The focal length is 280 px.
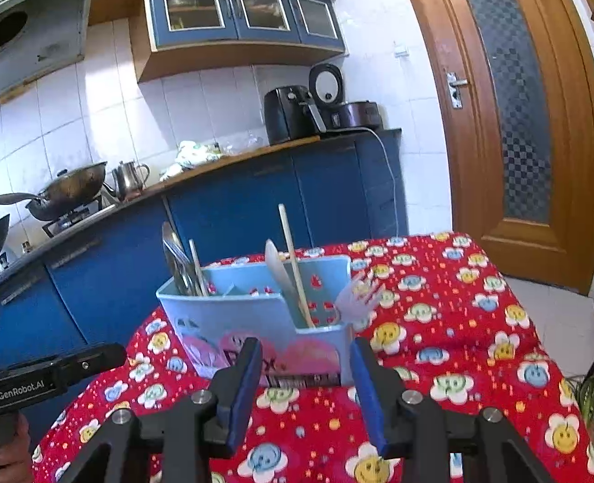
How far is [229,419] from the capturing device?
0.07m

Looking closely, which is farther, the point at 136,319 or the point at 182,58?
the point at 182,58

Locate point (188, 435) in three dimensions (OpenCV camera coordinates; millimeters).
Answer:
(-29, 49, 55)

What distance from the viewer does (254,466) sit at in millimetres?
166

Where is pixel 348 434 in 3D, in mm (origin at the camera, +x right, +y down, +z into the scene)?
(41, 151, 178)

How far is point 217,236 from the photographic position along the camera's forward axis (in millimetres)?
811

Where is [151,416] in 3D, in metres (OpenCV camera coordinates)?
(-0.047, 0.054, 0.066)

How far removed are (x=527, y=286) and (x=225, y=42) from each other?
1.80 metres

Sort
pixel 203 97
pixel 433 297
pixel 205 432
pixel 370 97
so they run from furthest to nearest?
pixel 370 97 → pixel 203 97 → pixel 433 297 → pixel 205 432

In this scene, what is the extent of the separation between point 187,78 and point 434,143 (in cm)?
127.6

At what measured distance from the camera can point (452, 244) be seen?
1.435ft

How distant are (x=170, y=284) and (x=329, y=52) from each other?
5.214ft

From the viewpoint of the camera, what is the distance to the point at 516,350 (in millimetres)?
216

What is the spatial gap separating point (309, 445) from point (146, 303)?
0.66 m

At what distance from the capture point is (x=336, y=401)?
215mm

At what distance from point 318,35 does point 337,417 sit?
1.63 m

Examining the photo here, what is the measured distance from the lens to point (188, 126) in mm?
1170

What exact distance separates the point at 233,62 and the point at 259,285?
1347mm

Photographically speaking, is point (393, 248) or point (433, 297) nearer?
point (433, 297)

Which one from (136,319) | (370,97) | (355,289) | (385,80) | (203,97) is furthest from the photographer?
(370,97)

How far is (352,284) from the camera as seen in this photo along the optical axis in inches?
7.47

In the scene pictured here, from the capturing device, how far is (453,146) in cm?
115.8

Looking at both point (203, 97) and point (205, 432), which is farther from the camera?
point (203, 97)
